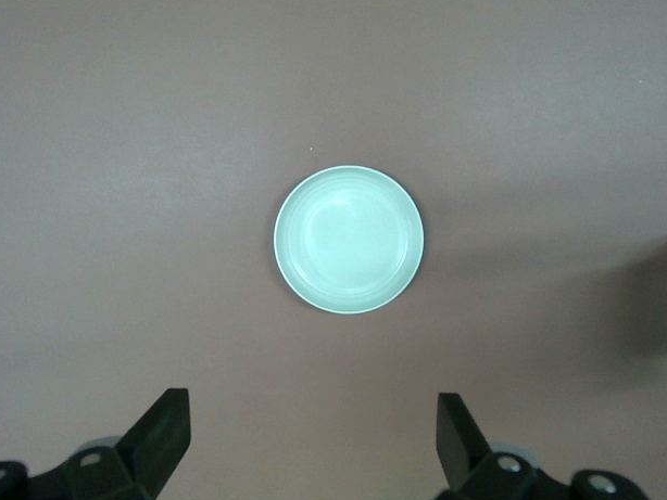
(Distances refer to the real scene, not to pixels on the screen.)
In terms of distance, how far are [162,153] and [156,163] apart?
0.047 feet

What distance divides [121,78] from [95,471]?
21.45 inches

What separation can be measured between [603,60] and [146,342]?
26.73 inches

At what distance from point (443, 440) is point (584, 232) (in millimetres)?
496

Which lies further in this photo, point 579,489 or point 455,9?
point 455,9

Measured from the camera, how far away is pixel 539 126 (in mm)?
511

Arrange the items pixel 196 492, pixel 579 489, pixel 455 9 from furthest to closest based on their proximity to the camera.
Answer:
1. pixel 196 492
2. pixel 455 9
3. pixel 579 489

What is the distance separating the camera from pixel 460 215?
0.532 metres

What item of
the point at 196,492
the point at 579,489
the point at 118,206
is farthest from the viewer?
the point at 196,492

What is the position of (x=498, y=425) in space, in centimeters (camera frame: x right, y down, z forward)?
(22.9, 24.5, 57.6)

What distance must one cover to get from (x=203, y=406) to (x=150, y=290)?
179 mm

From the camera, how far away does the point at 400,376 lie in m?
0.566

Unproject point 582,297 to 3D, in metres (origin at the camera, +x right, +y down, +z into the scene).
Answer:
(0.326, 0.062, 0.541)

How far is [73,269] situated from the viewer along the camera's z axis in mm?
562

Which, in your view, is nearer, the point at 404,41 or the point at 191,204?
the point at 404,41

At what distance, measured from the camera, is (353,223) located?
0.539m

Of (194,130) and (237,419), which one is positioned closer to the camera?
(194,130)

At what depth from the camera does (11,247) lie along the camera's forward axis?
0.561 m

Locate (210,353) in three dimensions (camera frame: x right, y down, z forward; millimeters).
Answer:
(-167, 140, 570)

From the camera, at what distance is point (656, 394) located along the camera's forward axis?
0.556 metres

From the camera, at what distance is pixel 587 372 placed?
55.5 centimetres

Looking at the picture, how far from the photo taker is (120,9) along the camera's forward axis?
514 millimetres

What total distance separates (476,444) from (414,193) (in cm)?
44.6
